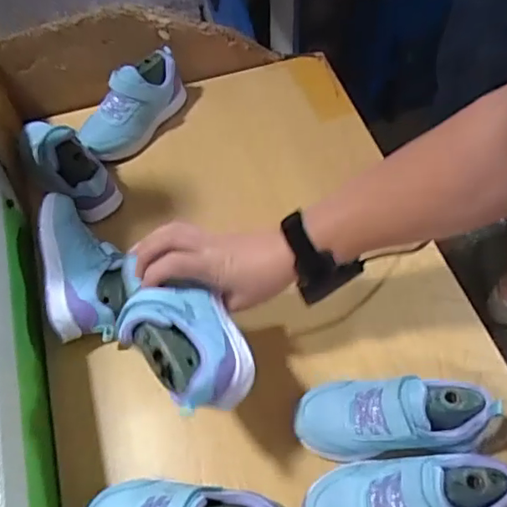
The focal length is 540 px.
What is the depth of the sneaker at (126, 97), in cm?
73.8
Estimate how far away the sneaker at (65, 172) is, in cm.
69.7
